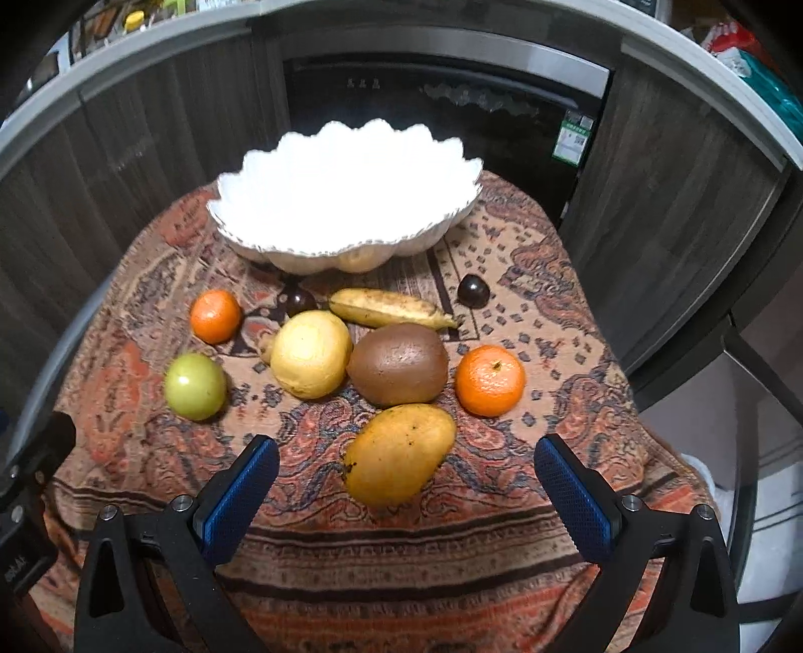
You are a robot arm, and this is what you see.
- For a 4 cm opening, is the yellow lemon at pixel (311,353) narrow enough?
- no
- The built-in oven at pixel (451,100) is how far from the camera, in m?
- The camera is 0.371 m from the built-in oven at pixel (451,100).
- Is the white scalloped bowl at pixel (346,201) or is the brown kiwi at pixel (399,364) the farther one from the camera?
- The white scalloped bowl is more distant.
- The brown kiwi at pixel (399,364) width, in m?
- 0.063 m, roughly.
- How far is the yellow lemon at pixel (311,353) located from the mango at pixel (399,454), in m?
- ~0.078 m
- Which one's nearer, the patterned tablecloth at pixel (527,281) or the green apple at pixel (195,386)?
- The green apple is nearer the lens.
